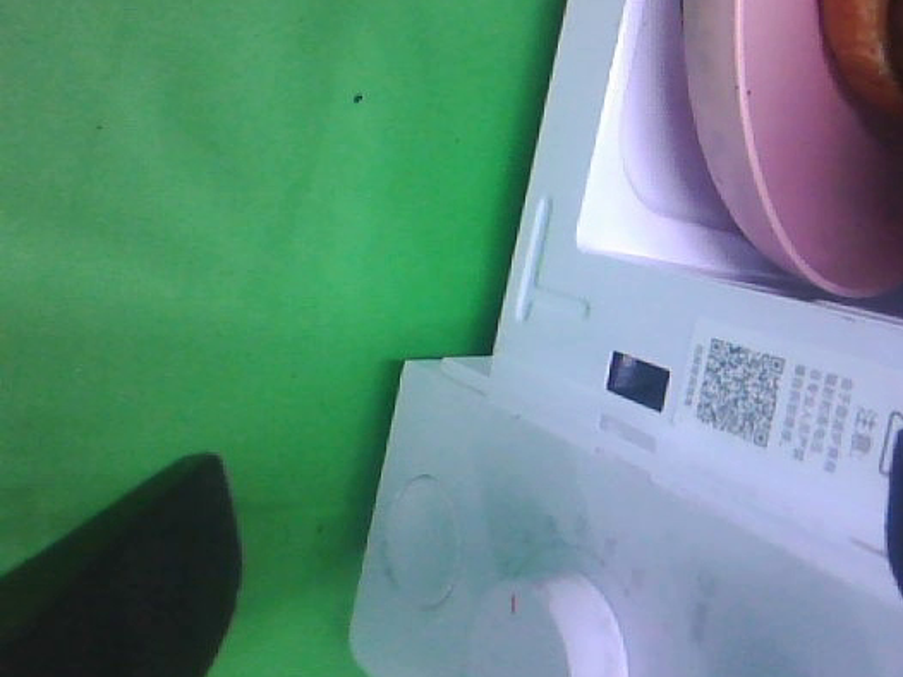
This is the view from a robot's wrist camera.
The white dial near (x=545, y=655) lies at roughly 18.1cm from the camera.
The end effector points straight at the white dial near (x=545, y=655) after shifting 0.0cm to the left and 6.6cm down.
